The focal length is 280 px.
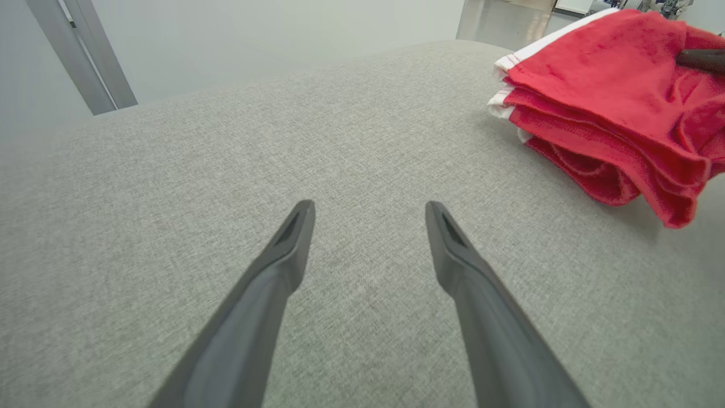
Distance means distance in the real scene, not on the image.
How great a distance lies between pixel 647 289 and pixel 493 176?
0.340 ft

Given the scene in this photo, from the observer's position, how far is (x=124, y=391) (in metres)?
0.092

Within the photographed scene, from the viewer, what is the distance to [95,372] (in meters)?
0.094

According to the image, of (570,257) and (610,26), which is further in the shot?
(610,26)

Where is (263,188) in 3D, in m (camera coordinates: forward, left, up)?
(0.167, 0.060, 0.004)

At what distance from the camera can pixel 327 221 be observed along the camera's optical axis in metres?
0.152

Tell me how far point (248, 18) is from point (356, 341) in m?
0.635

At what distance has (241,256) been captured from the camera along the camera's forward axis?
133mm

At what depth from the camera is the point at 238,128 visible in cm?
21.8

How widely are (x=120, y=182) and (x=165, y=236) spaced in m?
0.062

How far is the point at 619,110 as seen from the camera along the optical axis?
6.82 inches

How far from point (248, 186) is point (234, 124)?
84 millimetres

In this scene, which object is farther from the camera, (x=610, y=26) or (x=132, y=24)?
(x=132, y=24)

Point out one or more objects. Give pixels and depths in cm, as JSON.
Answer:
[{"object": "garment", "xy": [612, 108], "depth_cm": 17.6}]

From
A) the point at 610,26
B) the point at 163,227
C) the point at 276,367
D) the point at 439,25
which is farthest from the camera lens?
the point at 439,25

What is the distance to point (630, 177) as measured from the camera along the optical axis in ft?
0.546

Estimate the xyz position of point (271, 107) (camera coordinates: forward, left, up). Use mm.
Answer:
(249, 82, 79)

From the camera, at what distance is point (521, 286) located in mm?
136
